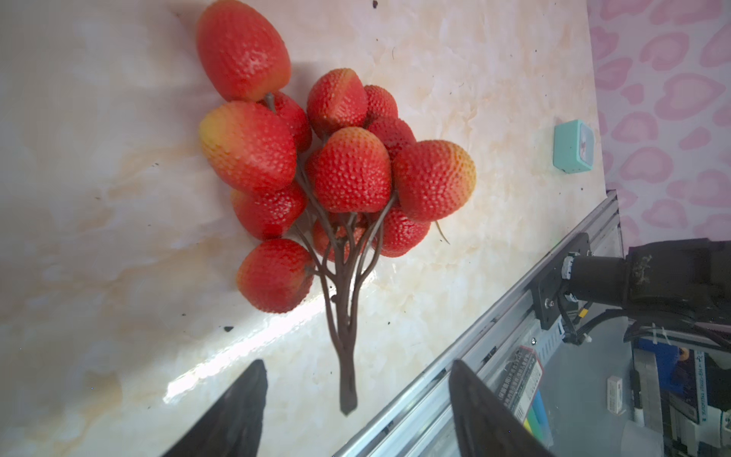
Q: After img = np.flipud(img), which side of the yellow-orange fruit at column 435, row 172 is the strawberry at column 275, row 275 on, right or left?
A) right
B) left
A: B) left
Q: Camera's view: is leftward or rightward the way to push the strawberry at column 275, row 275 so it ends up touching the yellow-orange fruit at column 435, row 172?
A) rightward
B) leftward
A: A) rightward
